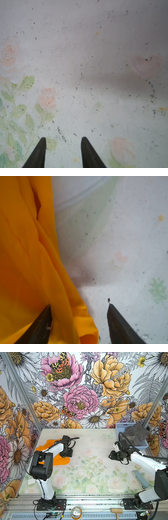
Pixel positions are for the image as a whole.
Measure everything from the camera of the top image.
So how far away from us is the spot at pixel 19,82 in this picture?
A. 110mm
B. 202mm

B.

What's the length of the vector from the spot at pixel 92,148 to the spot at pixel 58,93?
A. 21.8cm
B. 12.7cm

B.

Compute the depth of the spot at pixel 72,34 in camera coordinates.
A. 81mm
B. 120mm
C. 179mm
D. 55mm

C.

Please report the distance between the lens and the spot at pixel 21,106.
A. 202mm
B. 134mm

A.

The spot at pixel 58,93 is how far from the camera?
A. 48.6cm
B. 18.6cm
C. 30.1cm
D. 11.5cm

B.

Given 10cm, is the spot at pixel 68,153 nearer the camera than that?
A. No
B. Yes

A.

